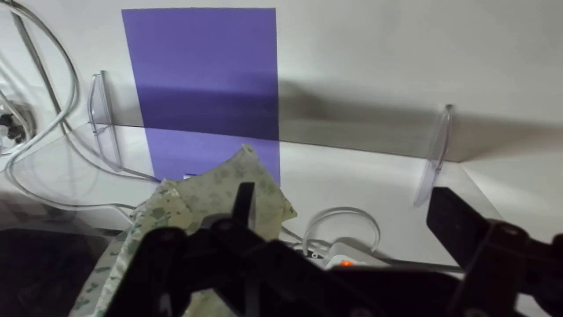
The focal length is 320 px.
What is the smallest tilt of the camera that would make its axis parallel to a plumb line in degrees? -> 25
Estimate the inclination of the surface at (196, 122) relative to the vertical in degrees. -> 90
